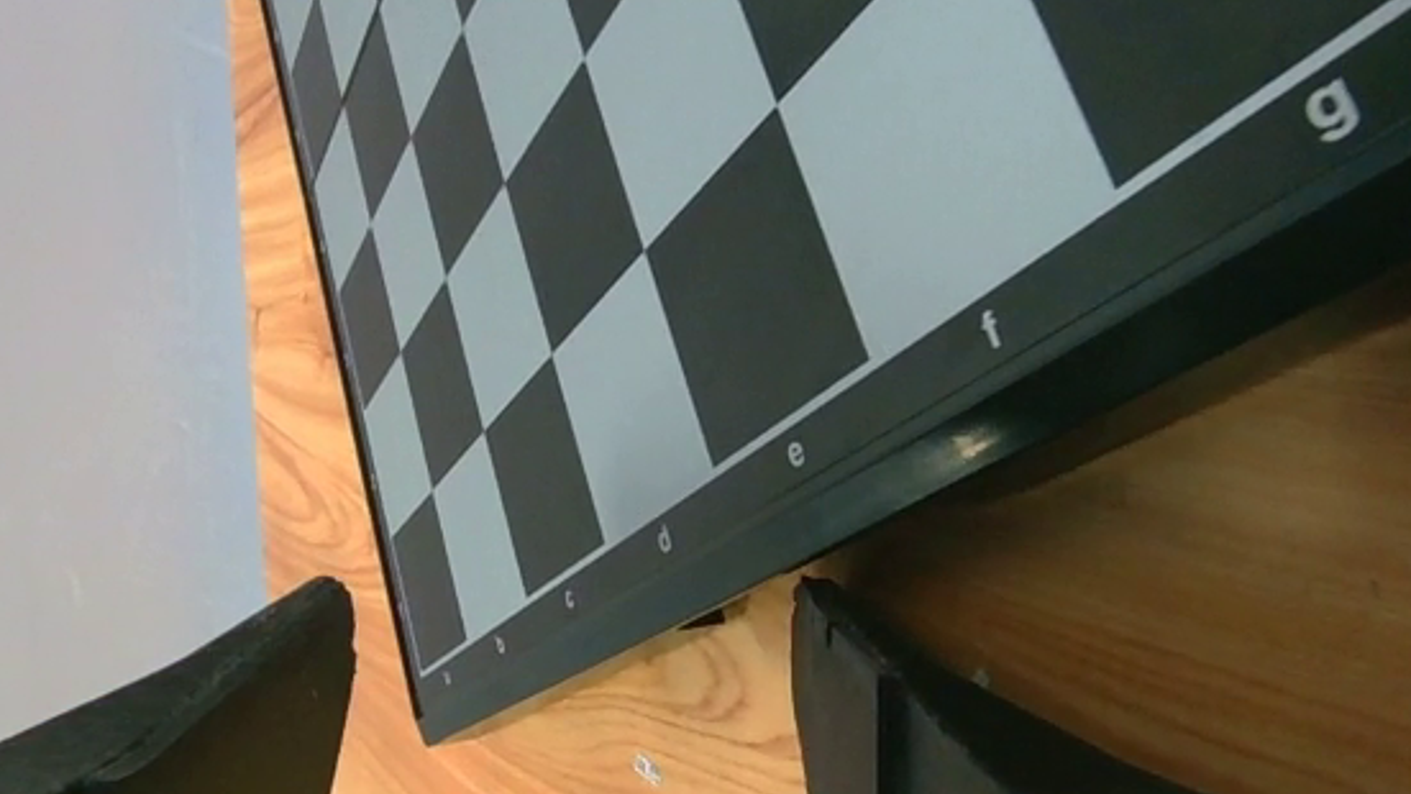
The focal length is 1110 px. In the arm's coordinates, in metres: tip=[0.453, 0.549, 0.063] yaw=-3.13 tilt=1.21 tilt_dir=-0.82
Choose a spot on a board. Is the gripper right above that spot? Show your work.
Board: at (787, 139)
Spot straight below the gripper: (657, 601)
Gap right in the image ≈ 0.031 m
Gap up in the image ≈ 0.058 m
Image right, in the arm's axes = (cos(yaw), sin(yaw)) = (cos(-3.13), sin(-3.13)) = (-1.000, -0.012)
Image up, in the arm's axes = (-sin(yaw), cos(yaw)) = (0.012, -1.000)
Move = gap right × image right + gap up × image up = 0.031 × (-1.000, -0.012) + 0.058 × (0.012, -1.000) = (-0.030, -0.058) m
Goal = tip + move = (0.453, 0.549) + (-0.030, -0.058) = (0.423, 0.491) m
Distance to move = √((-0.030)² + (-0.058)²) = 0.065 m
Lined up (within 0.02 m)? 0.065 ≥ 0.02, so no
